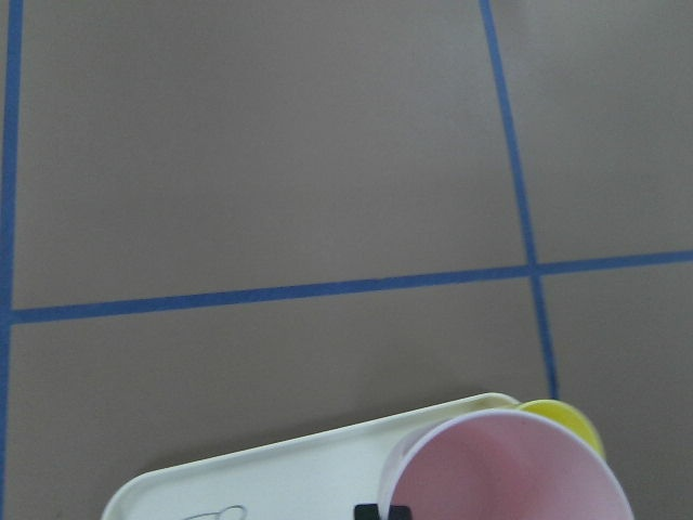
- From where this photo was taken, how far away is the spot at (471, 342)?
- 42.0 cm
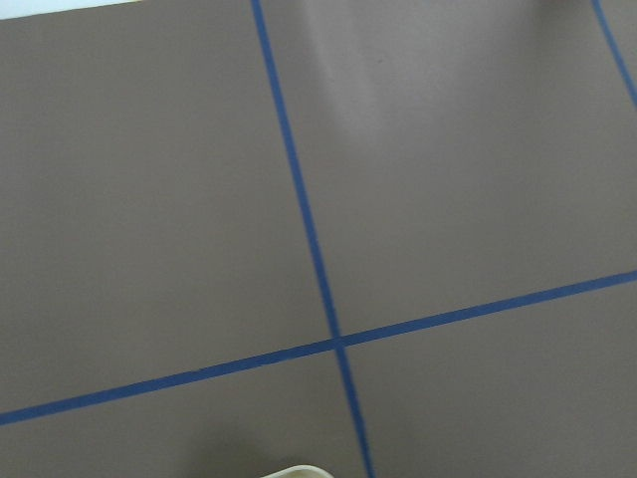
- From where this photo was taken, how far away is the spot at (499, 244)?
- 45.9 cm
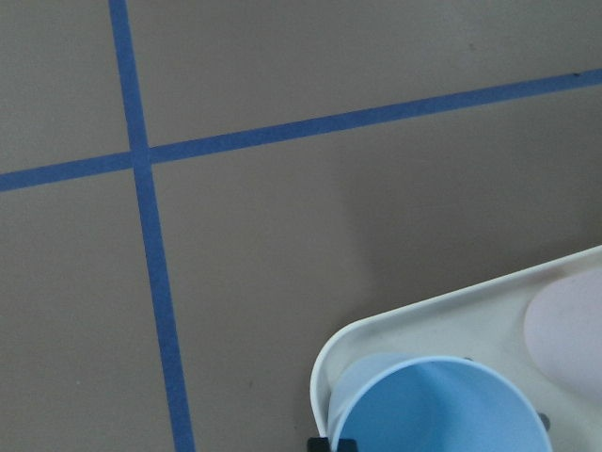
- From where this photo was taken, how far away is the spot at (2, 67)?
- 25.1 cm
